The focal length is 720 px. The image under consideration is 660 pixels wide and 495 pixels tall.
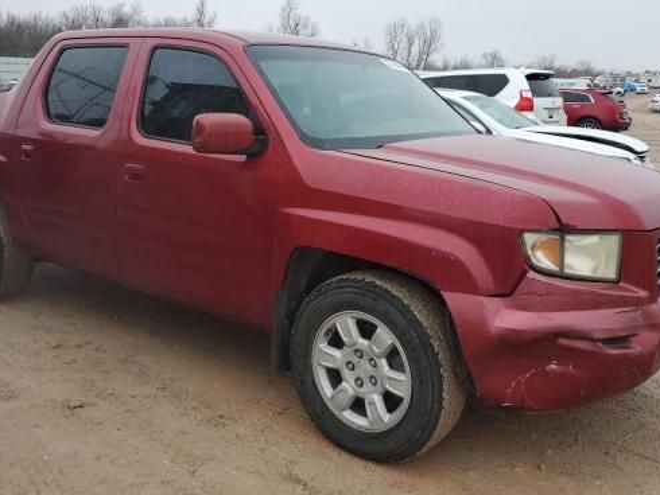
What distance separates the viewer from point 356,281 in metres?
2.99

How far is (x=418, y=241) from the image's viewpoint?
280cm

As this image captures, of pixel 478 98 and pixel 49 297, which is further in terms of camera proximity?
pixel 478 98

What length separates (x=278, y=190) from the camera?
3.21 meters

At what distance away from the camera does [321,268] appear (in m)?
3.33

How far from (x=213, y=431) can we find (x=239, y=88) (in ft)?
5.34

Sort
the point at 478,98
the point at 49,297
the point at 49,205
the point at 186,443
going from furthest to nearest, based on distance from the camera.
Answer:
the point at 478,98, the point at 49,297, the point at 49,205, the point at 186,443

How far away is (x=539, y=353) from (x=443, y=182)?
2.44 feet

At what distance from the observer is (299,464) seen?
3.04 metres

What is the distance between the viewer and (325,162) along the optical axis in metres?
3.12

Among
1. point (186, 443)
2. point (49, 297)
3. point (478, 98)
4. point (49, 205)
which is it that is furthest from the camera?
point (478, 98)

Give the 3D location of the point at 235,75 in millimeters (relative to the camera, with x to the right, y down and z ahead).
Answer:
(-460, -832, 3477)

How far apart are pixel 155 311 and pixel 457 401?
2.72 metres

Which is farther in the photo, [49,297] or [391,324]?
[49,297]

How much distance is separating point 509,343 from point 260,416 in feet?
4.55

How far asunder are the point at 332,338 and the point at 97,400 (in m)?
1.30

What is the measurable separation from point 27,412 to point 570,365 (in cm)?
250

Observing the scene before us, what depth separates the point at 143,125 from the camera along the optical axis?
3.80 meters

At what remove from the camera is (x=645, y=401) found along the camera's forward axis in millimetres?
3767

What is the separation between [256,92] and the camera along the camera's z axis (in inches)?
133

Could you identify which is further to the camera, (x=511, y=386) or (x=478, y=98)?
(x=478, y=98)

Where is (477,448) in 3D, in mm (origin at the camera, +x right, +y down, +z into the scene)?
(667, 911, 3260)

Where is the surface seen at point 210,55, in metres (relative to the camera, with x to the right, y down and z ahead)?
(-0.60, -0.97, 3.64)
